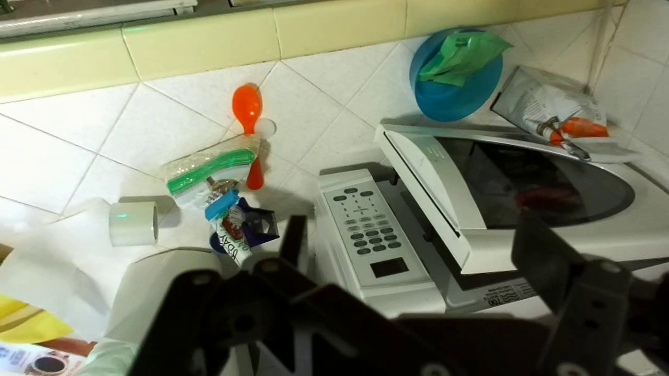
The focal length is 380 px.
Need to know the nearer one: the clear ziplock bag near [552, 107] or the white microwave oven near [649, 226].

white microwave oven

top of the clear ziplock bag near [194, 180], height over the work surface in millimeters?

65

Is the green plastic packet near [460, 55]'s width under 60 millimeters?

no

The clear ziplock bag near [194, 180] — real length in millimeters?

115

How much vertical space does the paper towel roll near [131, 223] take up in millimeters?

57

